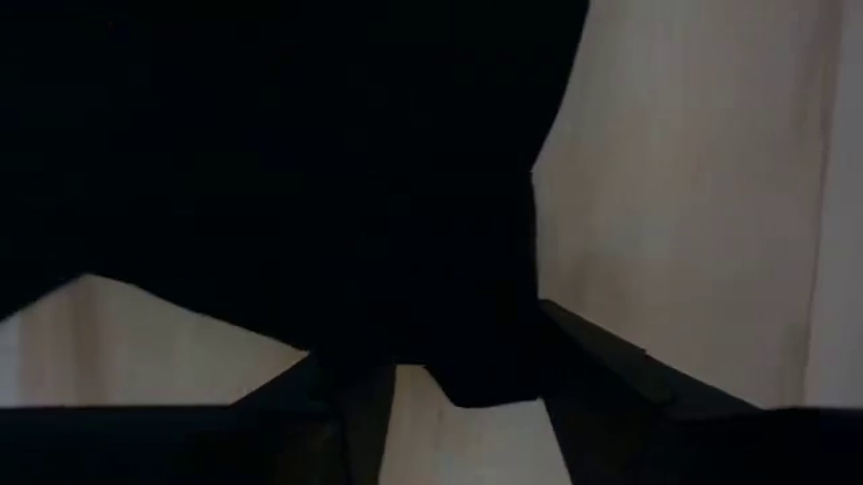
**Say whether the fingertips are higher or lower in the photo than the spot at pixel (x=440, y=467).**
Higher.

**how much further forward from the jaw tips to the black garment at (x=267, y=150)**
1.0 in.

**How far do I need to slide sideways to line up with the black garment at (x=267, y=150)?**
2.2 in to the left.

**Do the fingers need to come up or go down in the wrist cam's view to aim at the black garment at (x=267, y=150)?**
Up.

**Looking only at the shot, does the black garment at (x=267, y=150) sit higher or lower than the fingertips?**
Higher.

